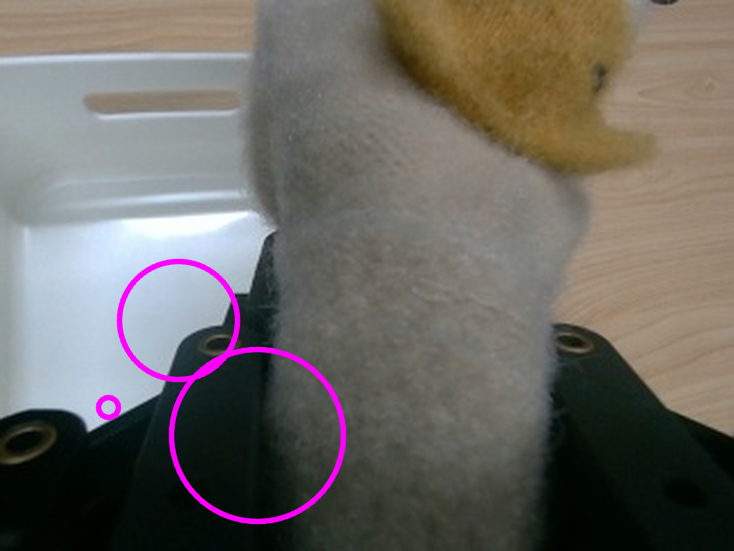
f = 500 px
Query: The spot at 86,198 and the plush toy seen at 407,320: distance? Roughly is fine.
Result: 0.26 metres
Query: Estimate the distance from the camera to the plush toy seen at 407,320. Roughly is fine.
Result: 0.07 metres
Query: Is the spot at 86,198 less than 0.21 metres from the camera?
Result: nope
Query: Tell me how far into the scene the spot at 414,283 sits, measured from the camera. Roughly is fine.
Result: 0.07 metres
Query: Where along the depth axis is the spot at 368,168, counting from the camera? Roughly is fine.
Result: 0.07 metres
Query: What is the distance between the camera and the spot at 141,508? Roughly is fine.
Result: 0.05 metres
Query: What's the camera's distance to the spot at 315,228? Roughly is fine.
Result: 0.07 metres
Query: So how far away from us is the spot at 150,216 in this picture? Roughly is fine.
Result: 0.27 metres
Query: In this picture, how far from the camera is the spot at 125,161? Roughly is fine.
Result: 0.26 metres
